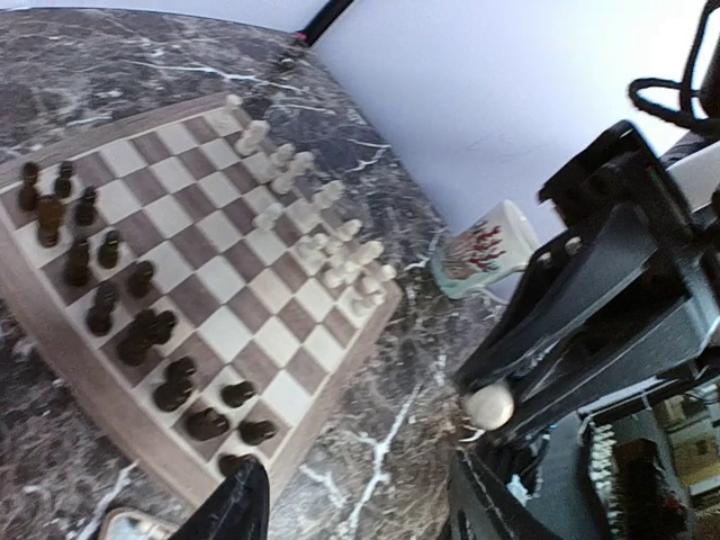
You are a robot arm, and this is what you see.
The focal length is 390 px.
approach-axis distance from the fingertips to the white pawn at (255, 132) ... 282mm
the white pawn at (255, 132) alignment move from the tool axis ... 88mm left, then 70mm up
